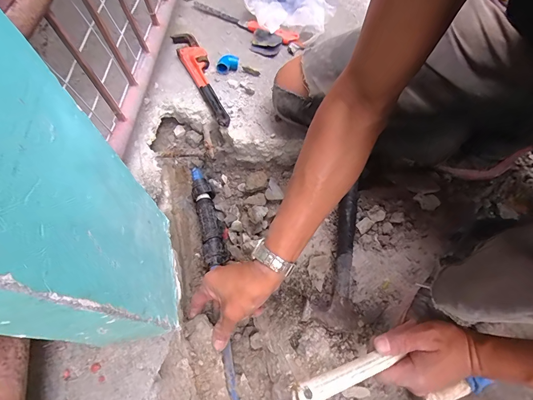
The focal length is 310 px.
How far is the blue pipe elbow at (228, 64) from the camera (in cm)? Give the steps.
Edges: (216, 64), (238, 64)
True size parallel to the image plane ≈ 4.9 cm
Size in pixels = 238 − 216 = 22 px
Distance from the camera = focal length × true size ÷ size in pixels = 310 × 4.9 ÷ 22 = 69.0 cm
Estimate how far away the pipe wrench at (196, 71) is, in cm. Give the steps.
Edges: (174, 34), (228, 126)
True size parallel to the image plane ≈ 22.1 cm
Size in pixels = √((228 − 174)² + (126 − 34)²) = 107 px
Distance from the camera = focal length × true size ÷ size in pixels = 310 × 22.1 ÷ 107 = 64.0 cm
